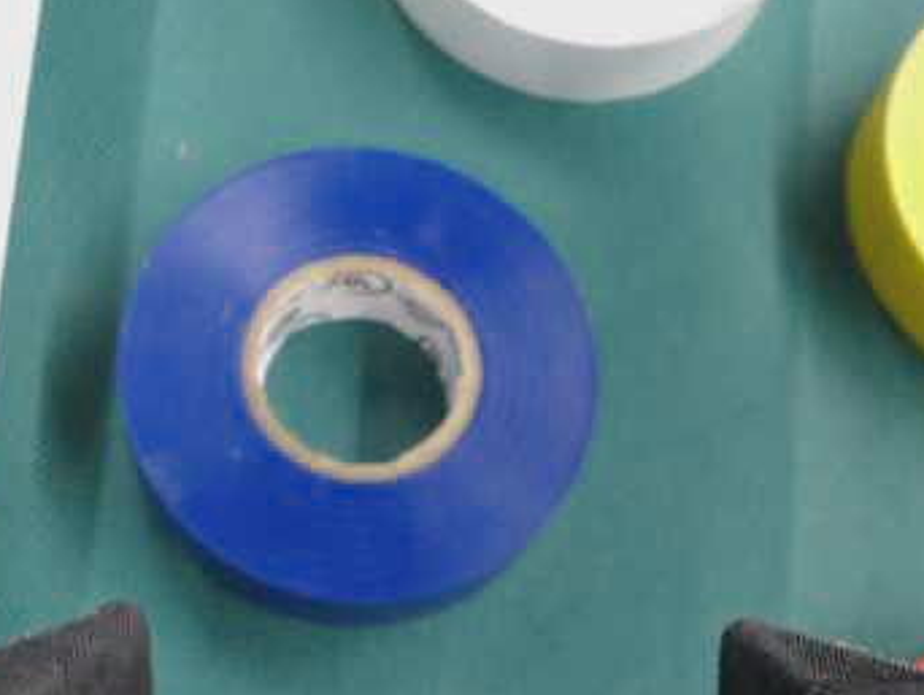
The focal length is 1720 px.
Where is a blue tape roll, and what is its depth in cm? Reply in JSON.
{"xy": [312, 239], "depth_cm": 27.0}
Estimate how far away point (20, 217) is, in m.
0.28
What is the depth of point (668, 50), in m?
0.29
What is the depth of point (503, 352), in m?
0.27
